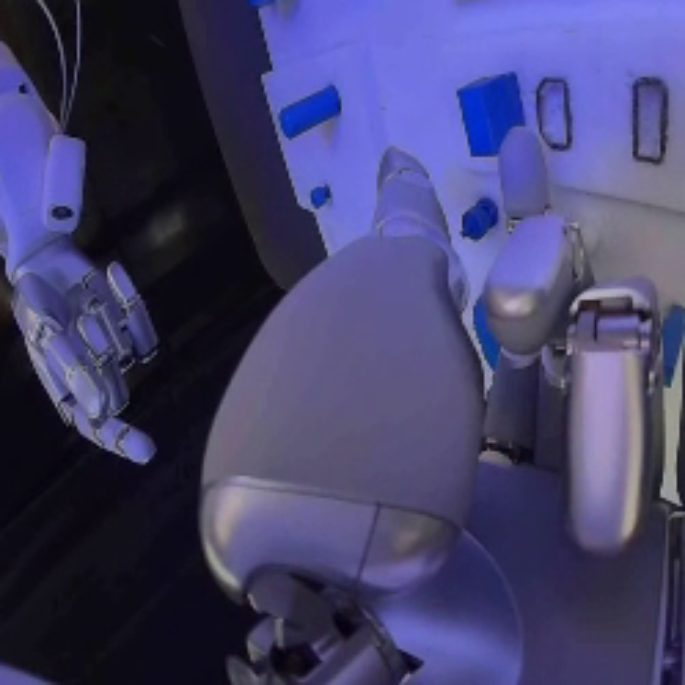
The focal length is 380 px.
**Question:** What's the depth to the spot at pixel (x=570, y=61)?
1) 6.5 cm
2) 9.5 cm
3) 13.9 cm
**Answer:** 2)

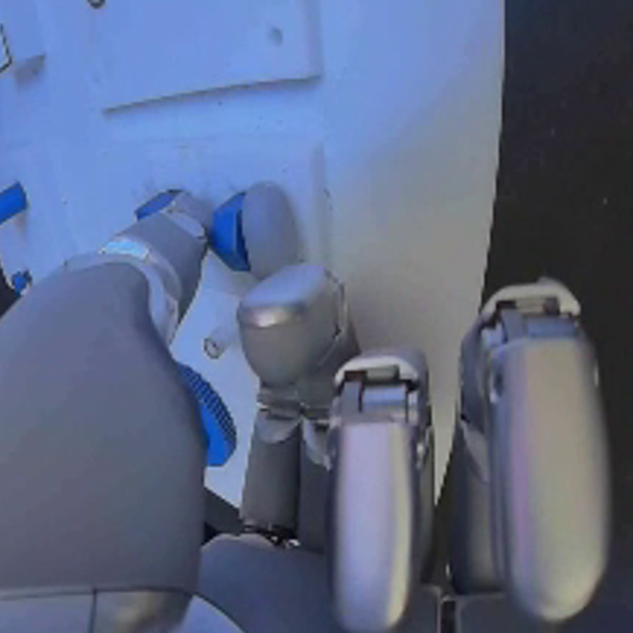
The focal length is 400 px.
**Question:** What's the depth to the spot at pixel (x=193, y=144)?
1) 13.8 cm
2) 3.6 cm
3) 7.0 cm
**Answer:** 1)

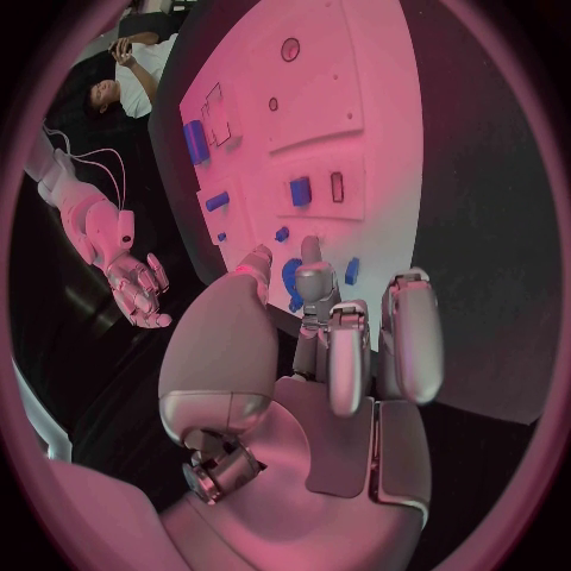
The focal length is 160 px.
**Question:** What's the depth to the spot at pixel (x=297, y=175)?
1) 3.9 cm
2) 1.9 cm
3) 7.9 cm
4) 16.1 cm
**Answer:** 4)

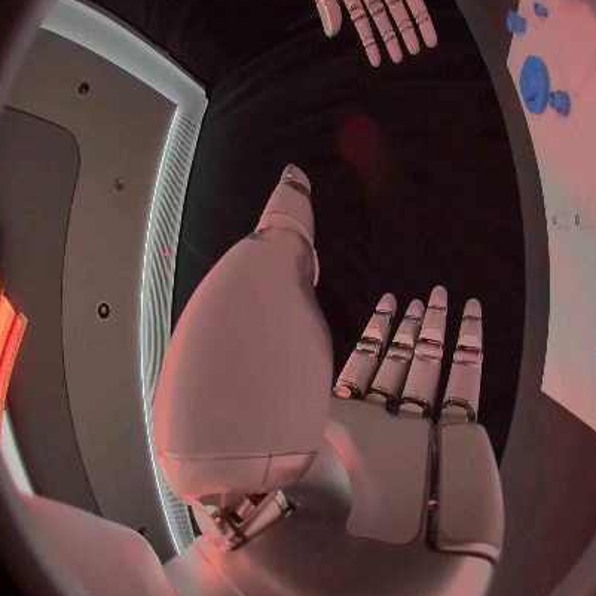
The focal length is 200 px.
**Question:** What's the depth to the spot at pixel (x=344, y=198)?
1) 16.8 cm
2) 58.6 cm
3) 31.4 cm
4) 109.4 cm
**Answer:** 2)

